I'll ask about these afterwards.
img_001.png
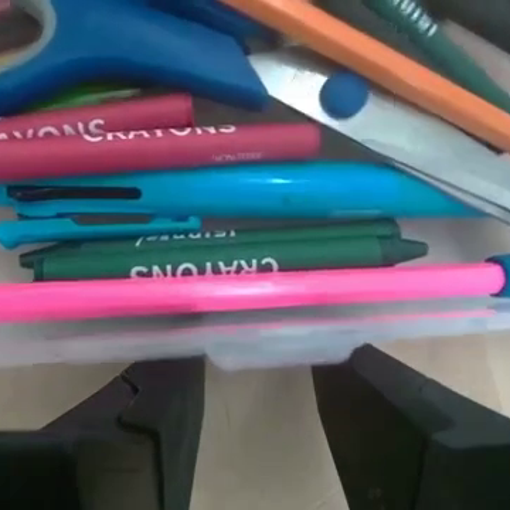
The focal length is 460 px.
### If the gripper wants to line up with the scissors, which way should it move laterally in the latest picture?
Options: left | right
left

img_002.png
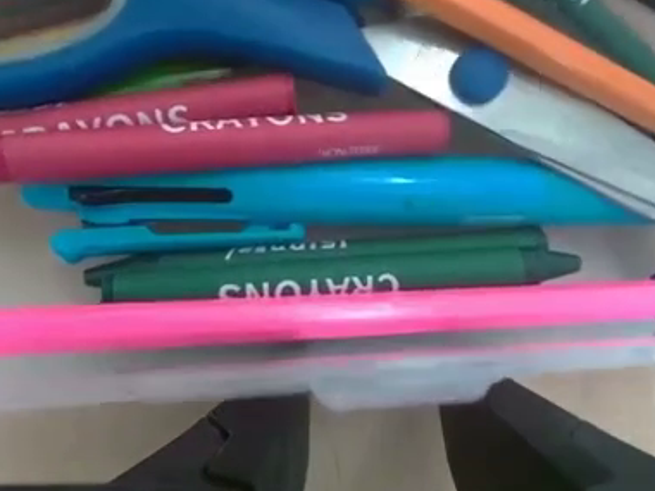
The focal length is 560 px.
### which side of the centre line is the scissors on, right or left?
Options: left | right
left

